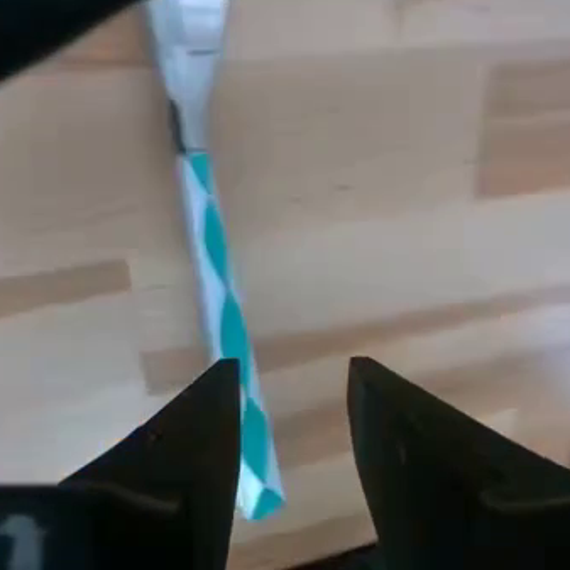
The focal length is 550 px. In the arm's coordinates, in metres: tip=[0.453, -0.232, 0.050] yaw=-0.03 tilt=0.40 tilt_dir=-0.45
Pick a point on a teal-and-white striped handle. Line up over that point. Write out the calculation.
Teal-and-white striped handle: at (219, 308)
Where the gripper would land: (232, 287)
Error right in the image ≈ -0.004 m
Error up in the image ≈ -0.006 m
Image right, in the arm's axes = (cos(yaw), sin(yaw)) = (cos(-0.03), sin(-0.03)) = (1.000, -0.030)
Image up, in the arm's axes = (-sin(yaw), cos(yaw)) = (0.030, 1.000)
Move = error right * image right + error up * image up = -0.004 * (1.000, -0.030) + (-0.006) * (0.030, 1.000) = (-0.004, -0.006) m
Goal = tip + move = (0.453, -0.232) + (-0.004, -0.006) = (0.449, -0.238) m
Length of the move = sqrt((-0.004)^2 + (-0.006)^2) = 0.007 m
Already lined up (within 0.02 m)? 0.007 < 0.02, so yes
